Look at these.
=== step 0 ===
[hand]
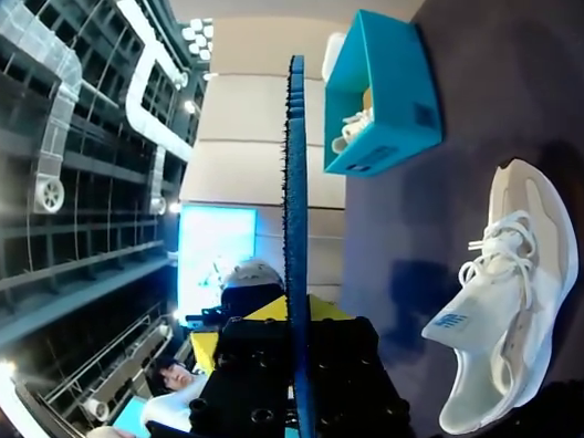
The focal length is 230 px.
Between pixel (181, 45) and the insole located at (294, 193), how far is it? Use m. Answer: 6.5
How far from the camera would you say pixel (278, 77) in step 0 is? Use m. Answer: 2.2
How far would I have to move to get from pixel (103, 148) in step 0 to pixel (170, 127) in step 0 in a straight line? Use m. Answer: 2.3
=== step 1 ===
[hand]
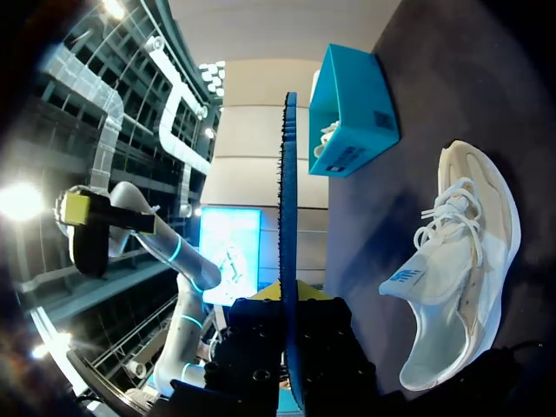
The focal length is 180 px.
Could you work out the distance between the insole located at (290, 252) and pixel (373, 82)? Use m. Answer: 0.5
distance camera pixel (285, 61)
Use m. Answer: 1.3
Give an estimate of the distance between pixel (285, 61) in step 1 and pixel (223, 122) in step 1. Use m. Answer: 1.2
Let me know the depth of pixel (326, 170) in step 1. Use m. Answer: 0.6
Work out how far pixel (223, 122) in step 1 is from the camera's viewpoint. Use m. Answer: 2.1
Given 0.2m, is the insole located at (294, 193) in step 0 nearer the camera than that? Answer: Yes.
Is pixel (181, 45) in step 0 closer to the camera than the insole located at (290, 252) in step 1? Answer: No.
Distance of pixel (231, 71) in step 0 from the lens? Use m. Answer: 2.1
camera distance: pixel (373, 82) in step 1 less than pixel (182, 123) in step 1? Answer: Yes.
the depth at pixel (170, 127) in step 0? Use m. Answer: 5.5
